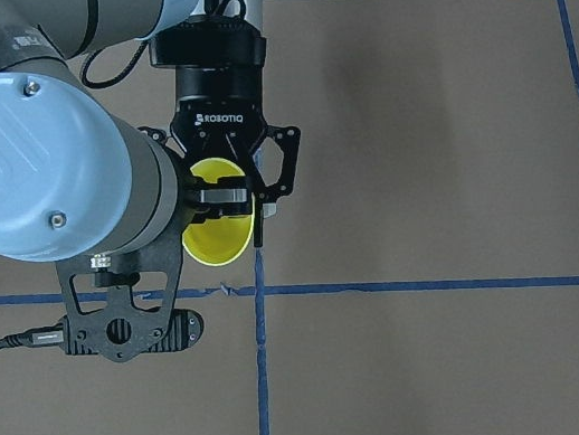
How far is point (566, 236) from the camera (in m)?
0.879
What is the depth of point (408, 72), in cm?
95.8
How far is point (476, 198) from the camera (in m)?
0.890
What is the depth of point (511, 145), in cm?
92.2
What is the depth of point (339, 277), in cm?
84.5
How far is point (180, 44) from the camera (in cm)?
57.7
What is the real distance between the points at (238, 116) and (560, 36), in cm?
52.3
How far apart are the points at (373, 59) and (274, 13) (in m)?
0.140
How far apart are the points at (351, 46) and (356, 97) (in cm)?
7.6
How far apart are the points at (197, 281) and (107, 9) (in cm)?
45.7
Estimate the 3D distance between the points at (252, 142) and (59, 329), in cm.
25.4
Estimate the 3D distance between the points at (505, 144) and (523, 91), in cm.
8.3
